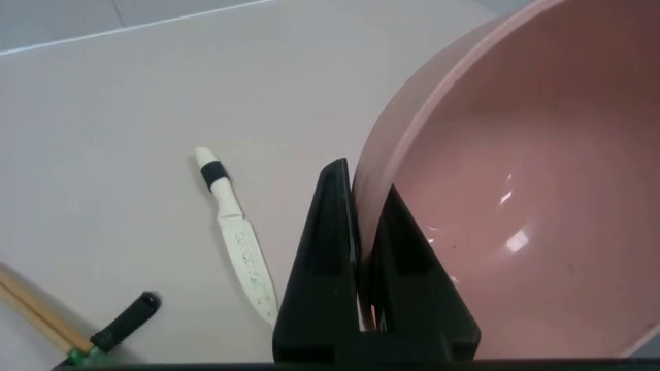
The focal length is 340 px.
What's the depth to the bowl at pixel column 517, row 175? It's about 14.7 centimeters away.
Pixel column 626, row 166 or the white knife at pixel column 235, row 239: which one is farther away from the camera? The white knife at pixel column 235, row 239 is further.
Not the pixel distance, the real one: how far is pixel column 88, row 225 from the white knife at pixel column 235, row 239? About 13.7 centimeters, straight-line.
